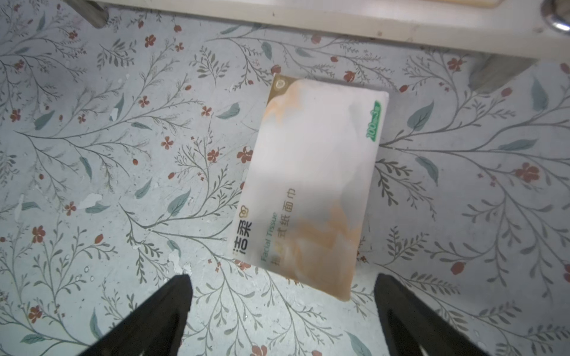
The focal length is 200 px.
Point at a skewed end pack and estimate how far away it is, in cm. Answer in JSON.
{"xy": [295, 227], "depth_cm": 13.0}
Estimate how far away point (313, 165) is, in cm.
13.5
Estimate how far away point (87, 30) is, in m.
0.28
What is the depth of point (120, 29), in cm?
27.1
